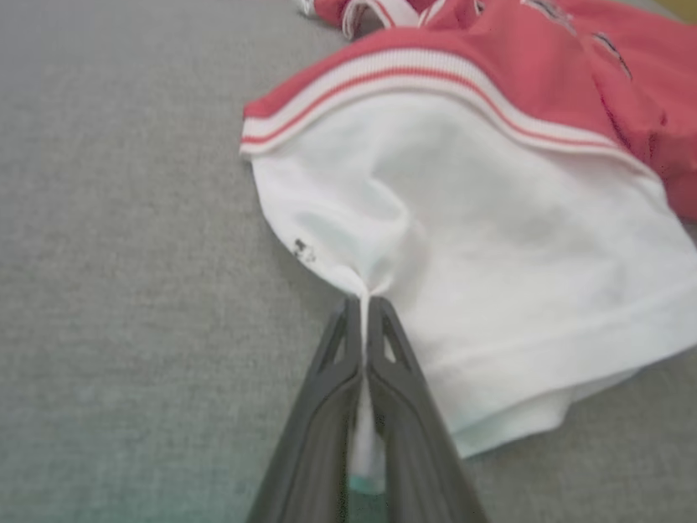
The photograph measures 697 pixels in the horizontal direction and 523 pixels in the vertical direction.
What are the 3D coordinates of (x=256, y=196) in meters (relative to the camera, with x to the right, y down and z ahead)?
(-0.030, -0.022, 0.138)

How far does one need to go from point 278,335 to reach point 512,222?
2.92 inches

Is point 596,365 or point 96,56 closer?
point 596,365

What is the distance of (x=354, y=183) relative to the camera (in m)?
0.12

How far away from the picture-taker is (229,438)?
9.1cm

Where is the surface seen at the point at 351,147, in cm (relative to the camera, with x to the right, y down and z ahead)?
(0.1, -3.5, 12.5)

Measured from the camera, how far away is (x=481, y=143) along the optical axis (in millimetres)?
121

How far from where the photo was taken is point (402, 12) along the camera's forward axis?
21.1cm

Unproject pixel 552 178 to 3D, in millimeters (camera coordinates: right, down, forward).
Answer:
(62, -25, 123)

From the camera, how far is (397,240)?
0.11 m

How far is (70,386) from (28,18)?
224 mm

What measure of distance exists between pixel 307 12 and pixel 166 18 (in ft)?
0.28

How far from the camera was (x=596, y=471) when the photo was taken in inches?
3.77

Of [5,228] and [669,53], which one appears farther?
[669,53]

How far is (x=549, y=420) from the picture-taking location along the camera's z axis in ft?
0.31

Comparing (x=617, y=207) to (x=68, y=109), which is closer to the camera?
(x=617, y=207)

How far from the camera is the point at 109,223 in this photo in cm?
12.3

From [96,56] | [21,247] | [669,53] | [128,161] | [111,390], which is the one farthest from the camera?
[669,53]

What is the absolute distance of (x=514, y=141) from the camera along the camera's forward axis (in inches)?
5.02

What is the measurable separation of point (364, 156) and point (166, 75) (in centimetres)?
11.4

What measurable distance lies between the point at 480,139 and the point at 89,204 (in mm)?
120

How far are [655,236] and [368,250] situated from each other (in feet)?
0.28

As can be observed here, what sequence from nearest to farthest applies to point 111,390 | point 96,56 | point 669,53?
point 111,390
point 96,56
point 669,53
